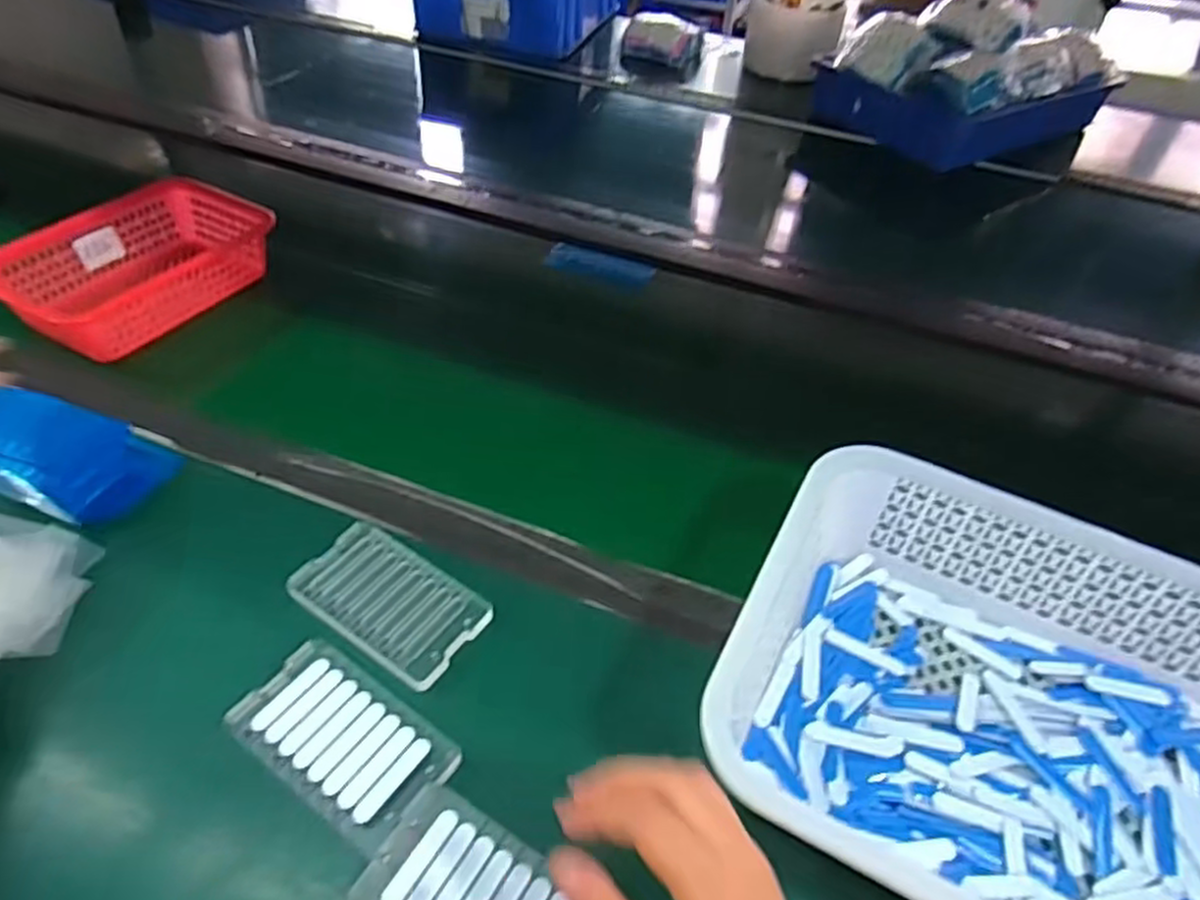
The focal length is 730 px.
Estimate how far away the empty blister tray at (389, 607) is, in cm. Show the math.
Edge pixels: (303, 564), (445, 671)
Real size ≈ 11.7 cm
Apparent size = √((445 − 303)² + (671 − 564)²) = 178 px
Depth = focal length × real size ÷ apparent size = 730 × 11.7 ÷ 178 = 48.0 cm
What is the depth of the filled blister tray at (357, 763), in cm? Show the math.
Edge pixels: (247, 693), (395, 827)
Real size ≈ 11.3 cm
Apparent size = √((395 − 247)² + (827 − 693)²) = 200 px
Depth = focal length × real size ÷ apparent size = 730 × 11.3 ÷ 200 = 41.2 cm
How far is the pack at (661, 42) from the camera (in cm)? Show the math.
Edge pixels: (620, 47), (702, 47)
Real size ≈ 15.3 cm
Apparent size = 702 − 620 = 82 px
Depth = focal length × real size ÷ apparent size = 730 × 15.3 ÷ 82 = 136.2 cm
